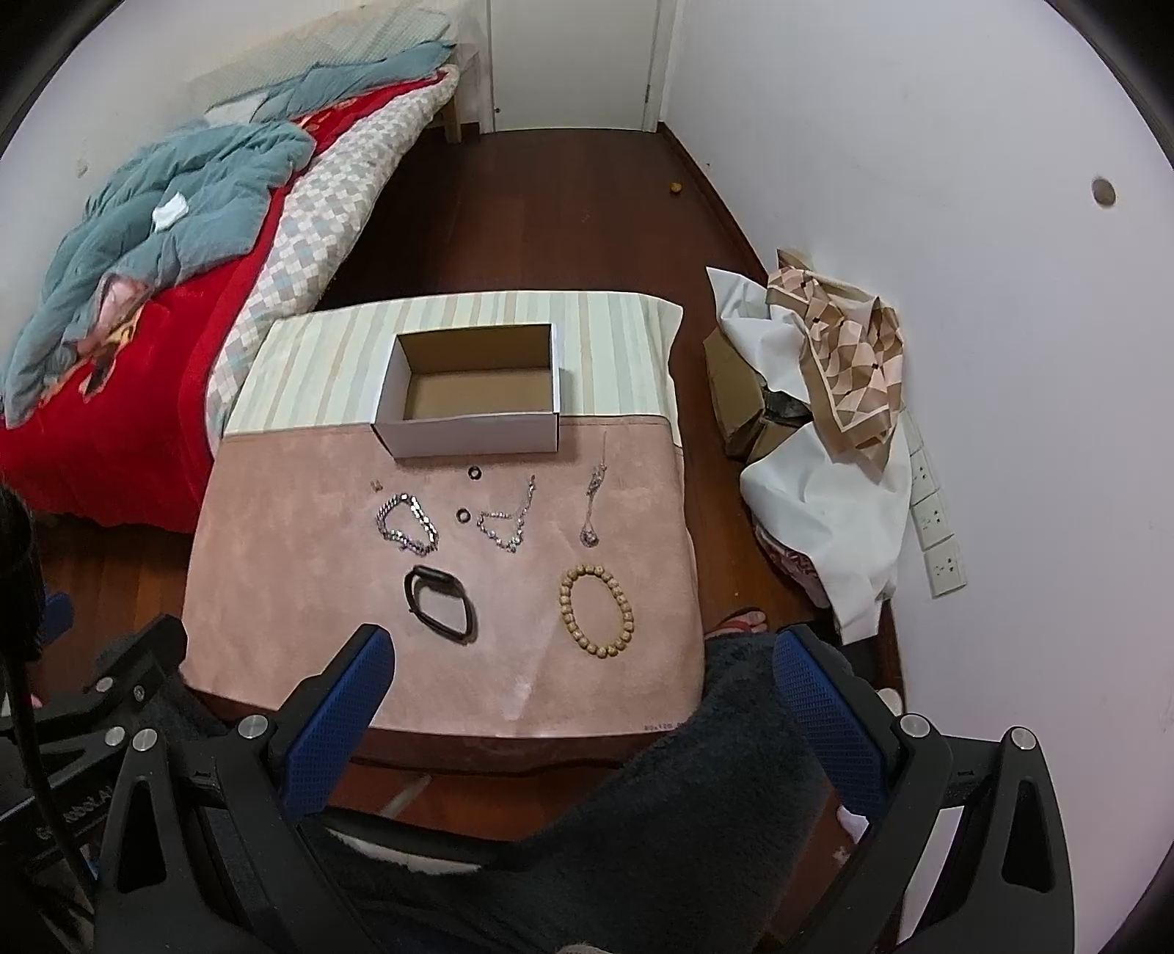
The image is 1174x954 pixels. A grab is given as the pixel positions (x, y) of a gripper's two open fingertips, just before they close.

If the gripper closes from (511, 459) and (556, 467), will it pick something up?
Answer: No

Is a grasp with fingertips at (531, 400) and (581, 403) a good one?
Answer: Yes

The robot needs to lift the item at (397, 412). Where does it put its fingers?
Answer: [[373, 390], [412, 386]]

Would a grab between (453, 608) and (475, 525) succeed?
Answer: No

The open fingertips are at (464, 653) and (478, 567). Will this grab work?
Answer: No

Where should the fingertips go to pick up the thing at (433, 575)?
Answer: [[428, 636], [444, 565]]

